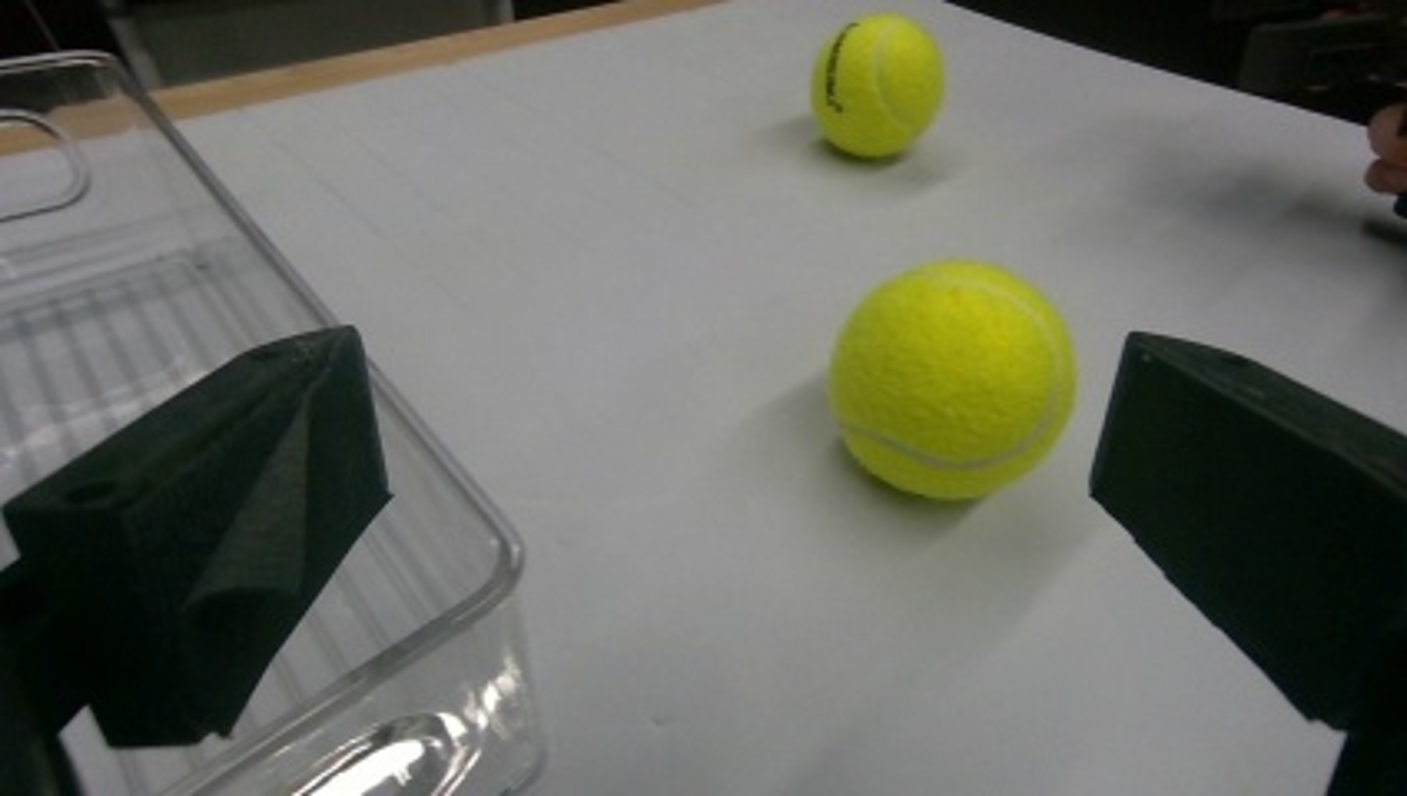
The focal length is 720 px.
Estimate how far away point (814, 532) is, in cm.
20.4
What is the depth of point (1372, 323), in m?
0.301
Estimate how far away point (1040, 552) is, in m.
0.203
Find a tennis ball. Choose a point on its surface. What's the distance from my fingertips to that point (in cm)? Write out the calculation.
Where the fingertips would meet: at (735, 367), depth: about 10.8 cm
Tennis ball: at (954, 353), depth: about 17.4 cm
Forward = object depth - fingertip depth = 17.4 - 10.8 = 6.6 cm
Right of the fingertips: about 5.6 cm
Down from the fingertips: about -0.6 cm
Distance = sqrt(forward^2 + right^2 + down^2) = sqrt(6.6^2 + 5.6^2 + (-0.6)^2) = 8.7 cm
